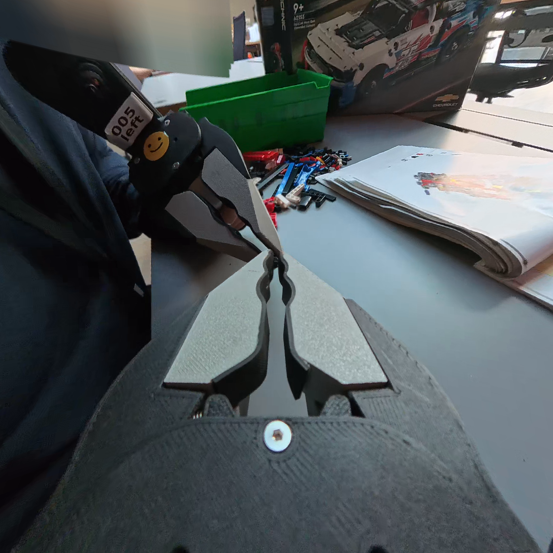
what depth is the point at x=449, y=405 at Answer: 0.060 meters
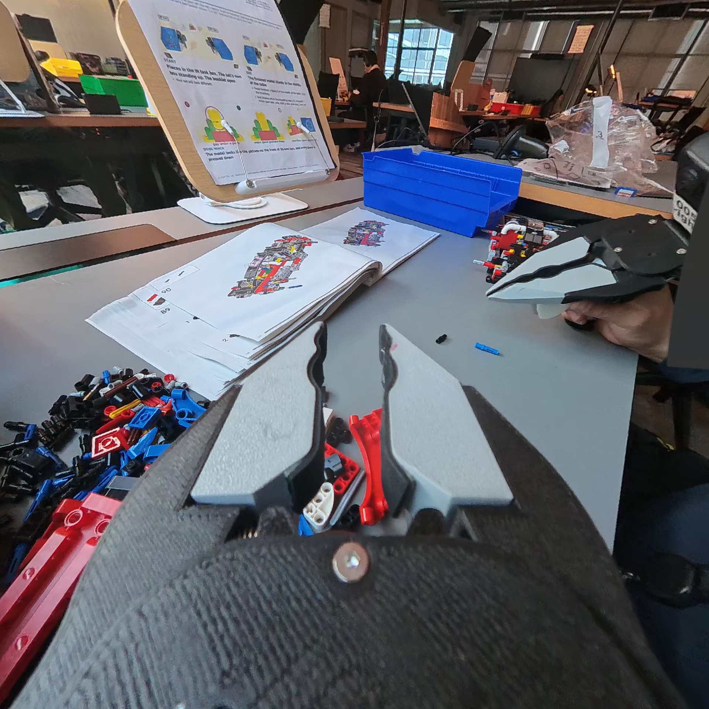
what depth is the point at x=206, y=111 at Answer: 0.430 meters
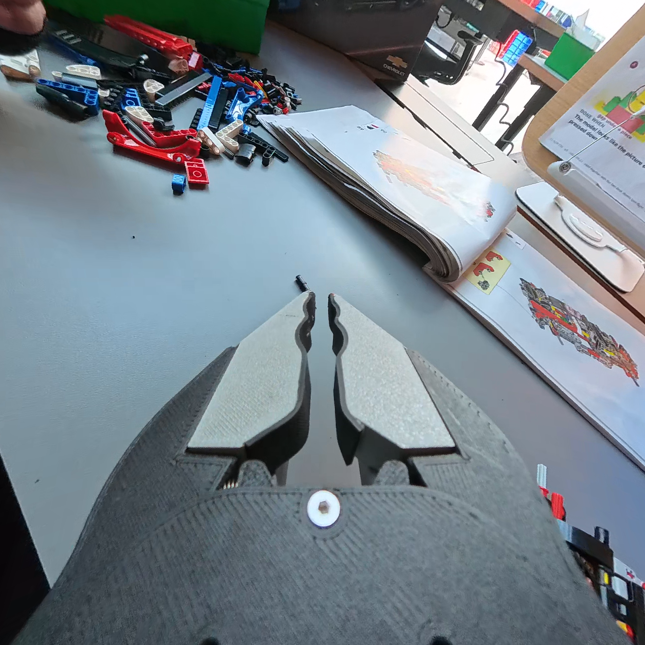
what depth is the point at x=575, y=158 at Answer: 0.341 meters
